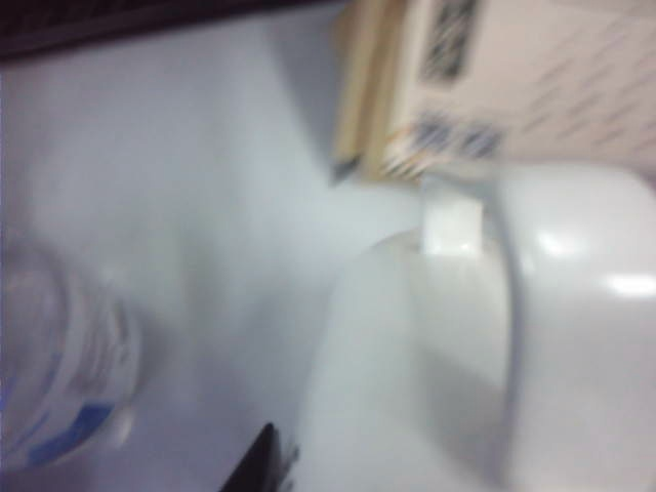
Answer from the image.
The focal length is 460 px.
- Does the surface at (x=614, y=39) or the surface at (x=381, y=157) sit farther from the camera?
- the surface at (x=381, y=157)
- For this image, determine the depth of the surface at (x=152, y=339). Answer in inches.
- 8.5 in
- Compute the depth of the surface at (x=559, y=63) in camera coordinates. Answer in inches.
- 7.0 in
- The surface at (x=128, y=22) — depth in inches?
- 10.3 in
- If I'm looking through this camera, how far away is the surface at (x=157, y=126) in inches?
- 10.0 in
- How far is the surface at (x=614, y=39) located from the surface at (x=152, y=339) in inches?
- 8.9 in
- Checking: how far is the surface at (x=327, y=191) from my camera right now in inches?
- 9.7 in
